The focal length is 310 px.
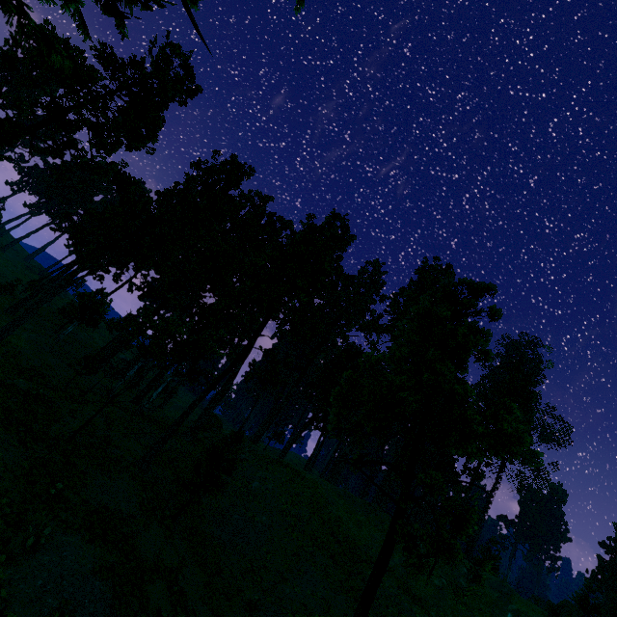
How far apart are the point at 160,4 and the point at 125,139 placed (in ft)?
47.1

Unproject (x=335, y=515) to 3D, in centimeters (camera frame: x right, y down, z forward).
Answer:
(285, 2143, 3197)

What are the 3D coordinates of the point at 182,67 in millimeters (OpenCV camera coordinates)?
(-15280, -29214, 37469)

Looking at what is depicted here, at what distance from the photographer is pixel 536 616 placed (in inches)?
1177

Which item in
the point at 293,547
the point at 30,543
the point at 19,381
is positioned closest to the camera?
the point at 30,543

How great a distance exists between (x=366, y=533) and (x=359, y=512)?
255 cm

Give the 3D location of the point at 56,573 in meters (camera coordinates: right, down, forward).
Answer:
(-7.99, 8.38, 9.77)

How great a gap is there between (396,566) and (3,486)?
32.5 m

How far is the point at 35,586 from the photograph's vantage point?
923 cm

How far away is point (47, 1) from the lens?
18172mm

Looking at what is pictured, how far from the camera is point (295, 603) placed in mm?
19578

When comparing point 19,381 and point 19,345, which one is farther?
point 19,345

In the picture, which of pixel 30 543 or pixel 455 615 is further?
pixel 455 615

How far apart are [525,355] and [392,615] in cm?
7458

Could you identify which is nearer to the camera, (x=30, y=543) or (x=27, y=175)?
(x=30, y=543)

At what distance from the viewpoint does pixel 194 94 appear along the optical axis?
38.0 metres

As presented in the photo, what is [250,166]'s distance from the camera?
37.1 metres

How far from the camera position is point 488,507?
64.9 meters

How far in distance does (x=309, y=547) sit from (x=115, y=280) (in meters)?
61.7

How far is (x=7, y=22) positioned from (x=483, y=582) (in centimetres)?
3261

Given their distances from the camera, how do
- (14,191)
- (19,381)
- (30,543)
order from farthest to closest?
(14,191) → (19,381) → (30,543)

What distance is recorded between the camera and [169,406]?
63.6m

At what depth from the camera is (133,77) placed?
34.4 m
